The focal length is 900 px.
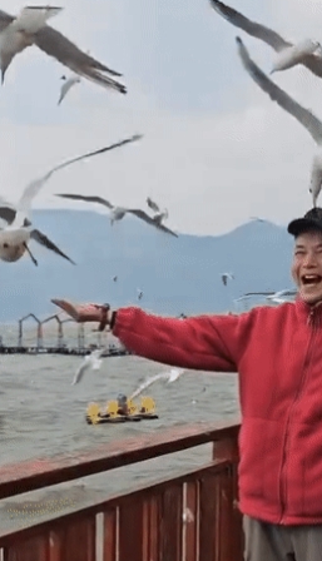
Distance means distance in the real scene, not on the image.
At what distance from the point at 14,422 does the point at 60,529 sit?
67.7 metres

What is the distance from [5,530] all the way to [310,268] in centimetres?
90

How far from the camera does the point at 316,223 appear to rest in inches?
81.6

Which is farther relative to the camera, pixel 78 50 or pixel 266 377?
pixel 78 50

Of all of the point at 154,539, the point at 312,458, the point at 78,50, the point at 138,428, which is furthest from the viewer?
the point at 138,428

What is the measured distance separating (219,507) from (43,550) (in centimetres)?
96

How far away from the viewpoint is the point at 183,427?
2.69 m

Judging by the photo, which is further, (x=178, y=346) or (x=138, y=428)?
(x=138, y=428)

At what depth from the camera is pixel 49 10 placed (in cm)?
611

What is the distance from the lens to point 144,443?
2339 mm

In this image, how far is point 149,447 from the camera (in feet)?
7.67

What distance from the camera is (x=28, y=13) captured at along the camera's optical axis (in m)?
6.14

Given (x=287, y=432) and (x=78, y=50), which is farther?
(x=78, y=50)

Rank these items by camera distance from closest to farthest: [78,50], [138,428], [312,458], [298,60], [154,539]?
[312,458]
[154,539]
[78,50]
[298,60]
[138,428]

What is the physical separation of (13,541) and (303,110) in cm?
630

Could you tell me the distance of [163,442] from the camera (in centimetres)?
241

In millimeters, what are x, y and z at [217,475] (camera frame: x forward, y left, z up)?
(2764, -176, -606)

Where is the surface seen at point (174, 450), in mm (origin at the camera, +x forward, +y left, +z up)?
(2500, -39, -477)

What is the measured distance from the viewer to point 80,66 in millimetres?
6362

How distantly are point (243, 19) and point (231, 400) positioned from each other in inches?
2702

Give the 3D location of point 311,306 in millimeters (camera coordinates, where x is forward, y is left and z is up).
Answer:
(2106, -351, -61)

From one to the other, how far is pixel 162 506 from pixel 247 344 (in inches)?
22.6

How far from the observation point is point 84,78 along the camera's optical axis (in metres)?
6.30
